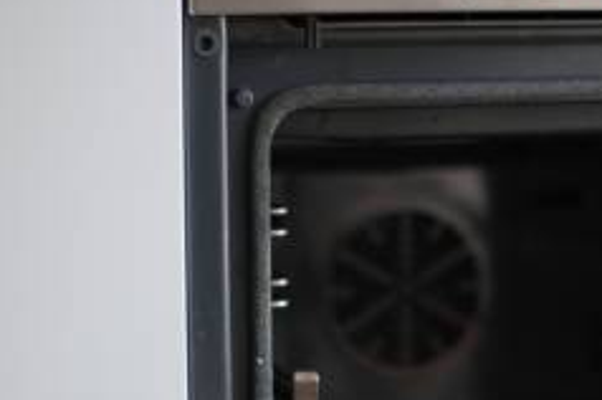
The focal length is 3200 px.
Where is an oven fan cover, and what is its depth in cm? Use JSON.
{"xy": [405, 287], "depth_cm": 258.2}
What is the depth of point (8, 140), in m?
2.008
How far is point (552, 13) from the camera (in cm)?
216.8
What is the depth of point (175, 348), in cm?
207.3
